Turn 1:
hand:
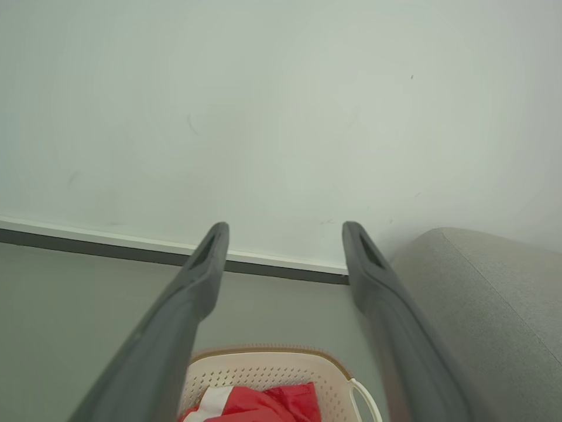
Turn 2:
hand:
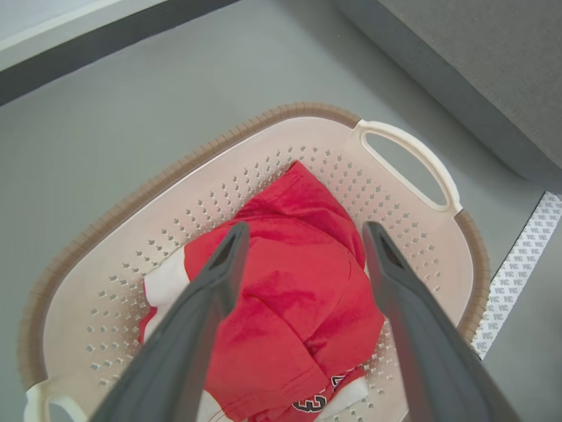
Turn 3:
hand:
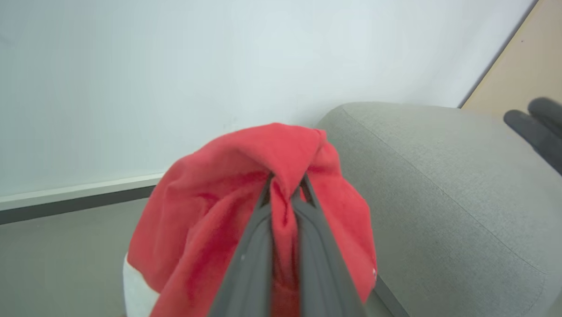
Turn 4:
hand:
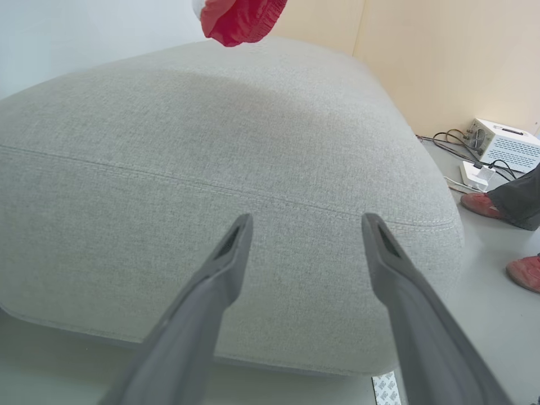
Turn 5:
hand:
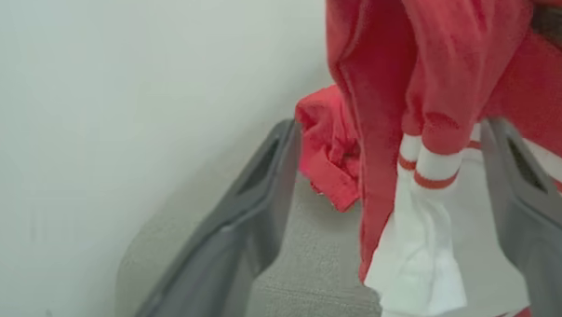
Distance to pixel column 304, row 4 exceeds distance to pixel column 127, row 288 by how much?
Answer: 55.9cm
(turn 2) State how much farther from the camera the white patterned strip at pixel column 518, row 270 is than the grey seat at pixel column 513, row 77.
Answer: 6.1cm
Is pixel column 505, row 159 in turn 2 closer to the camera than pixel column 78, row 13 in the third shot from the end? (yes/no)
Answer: no
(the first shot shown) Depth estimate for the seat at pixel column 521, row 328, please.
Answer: 44.1cm
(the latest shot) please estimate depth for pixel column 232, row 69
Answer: 86.3cm
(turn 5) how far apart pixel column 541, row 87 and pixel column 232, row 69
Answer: 72.5cm
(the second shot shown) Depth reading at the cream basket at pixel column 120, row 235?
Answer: 20.0cm
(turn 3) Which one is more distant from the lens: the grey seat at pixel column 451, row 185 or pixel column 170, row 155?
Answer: pixel column 170, row 155
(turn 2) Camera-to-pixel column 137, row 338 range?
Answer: 24.7cm
